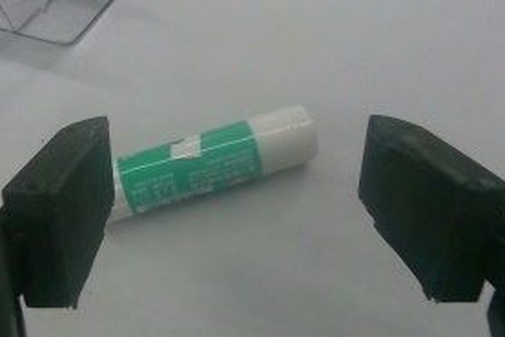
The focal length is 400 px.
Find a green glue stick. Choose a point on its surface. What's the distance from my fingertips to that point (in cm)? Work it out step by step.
Where the fingertips would meet: pixel (240, 168), depth ~ 11.2 cm
Green glue stick: pixel (221, 157), depth ~ 16.3 cm
Ahead = object depth - fingertip depth = 16.3 - 11.2 = 5.1 cm
Right of the fingertips ~ -0.4 cm
Down from the fingertips ~ -0.2 cm
Distance = sqrt(ahead**2 + right**2 + down**2) = sqrt(5.1**2 + (-0.4)**2 + (-0.2)**2) = 5.1 cm
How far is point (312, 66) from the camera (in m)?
0.219
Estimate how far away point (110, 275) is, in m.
0.162
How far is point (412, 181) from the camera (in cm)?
8.1
